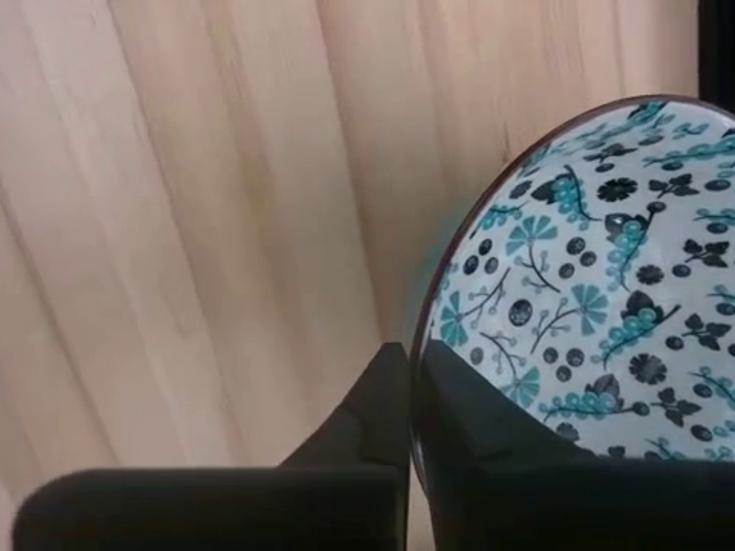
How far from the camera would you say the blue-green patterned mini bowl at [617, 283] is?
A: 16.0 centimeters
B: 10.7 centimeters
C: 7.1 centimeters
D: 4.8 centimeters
A

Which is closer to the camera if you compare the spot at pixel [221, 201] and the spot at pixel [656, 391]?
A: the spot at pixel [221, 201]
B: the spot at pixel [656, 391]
A

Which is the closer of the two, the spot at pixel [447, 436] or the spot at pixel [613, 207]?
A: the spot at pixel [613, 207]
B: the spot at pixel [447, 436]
B

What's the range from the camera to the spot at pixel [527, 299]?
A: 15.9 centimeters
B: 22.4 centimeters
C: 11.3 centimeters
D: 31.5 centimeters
A

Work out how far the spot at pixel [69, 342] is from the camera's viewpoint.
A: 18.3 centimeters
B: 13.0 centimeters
B

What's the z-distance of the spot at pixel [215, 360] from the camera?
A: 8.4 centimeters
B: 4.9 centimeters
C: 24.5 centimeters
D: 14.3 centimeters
D

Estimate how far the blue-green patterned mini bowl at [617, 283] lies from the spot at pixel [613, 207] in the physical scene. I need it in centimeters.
2.7 centimeters

